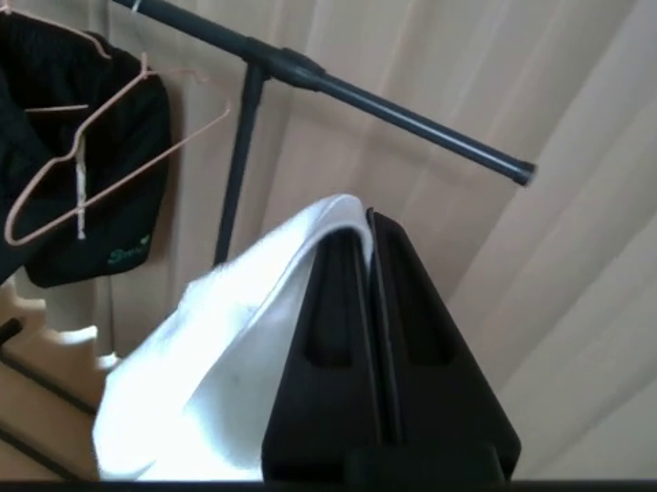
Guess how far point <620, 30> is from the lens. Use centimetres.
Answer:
52.1
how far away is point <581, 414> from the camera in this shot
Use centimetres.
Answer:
83.0
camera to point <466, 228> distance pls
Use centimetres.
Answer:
74.6
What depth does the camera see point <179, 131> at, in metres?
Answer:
0.880
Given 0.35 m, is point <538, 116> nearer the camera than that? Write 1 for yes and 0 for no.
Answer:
0
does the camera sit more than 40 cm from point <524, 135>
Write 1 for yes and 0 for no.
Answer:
1
